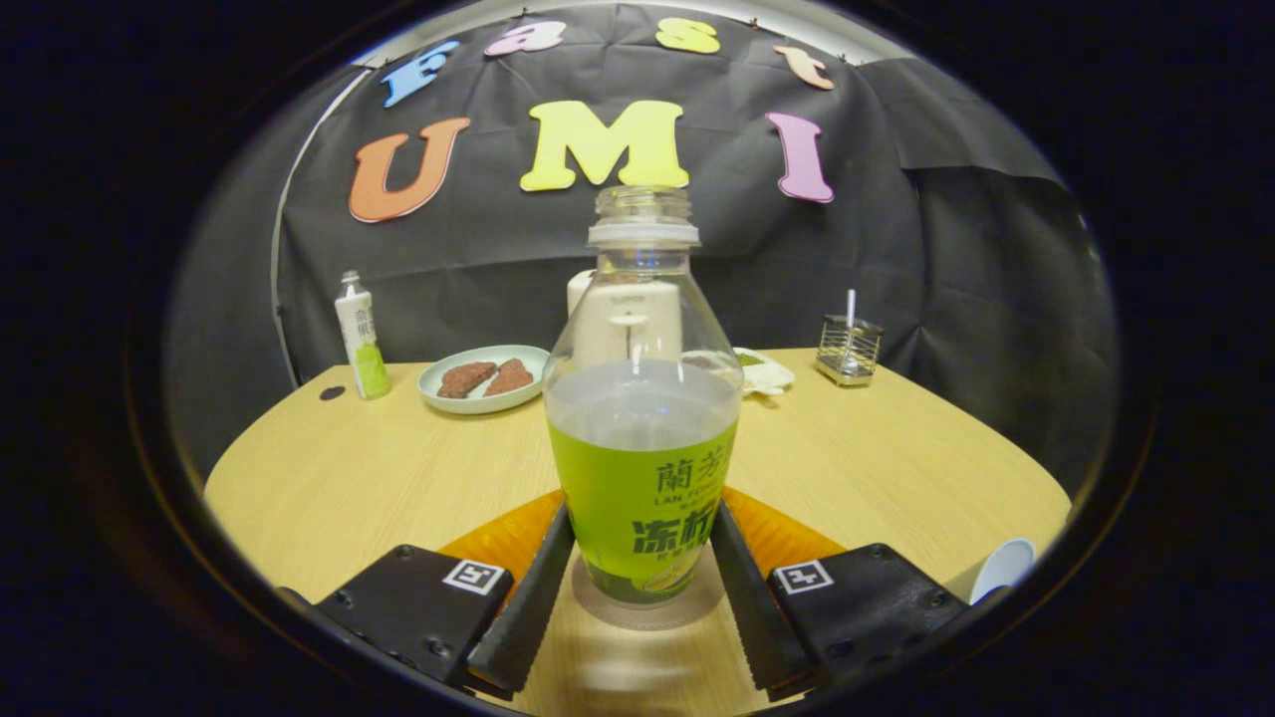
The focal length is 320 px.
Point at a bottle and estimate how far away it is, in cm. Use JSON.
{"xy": [643, 374], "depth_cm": 7.8}
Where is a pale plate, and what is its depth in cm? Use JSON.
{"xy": [498, 355], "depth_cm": 46.8}
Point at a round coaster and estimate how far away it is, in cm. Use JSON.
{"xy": [692, 598], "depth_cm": 12.6}
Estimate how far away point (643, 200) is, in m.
0.078
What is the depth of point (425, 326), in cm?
50.7
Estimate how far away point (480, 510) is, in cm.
18.4
